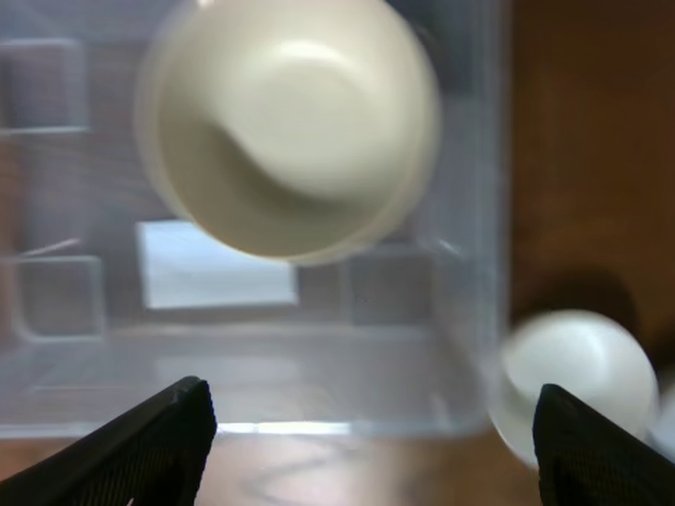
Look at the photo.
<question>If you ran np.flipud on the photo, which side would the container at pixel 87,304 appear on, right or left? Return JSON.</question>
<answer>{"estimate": "left"}</answer>
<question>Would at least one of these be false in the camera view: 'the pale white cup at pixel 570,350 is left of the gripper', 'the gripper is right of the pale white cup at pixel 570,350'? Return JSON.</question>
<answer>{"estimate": "yes"}</answer>
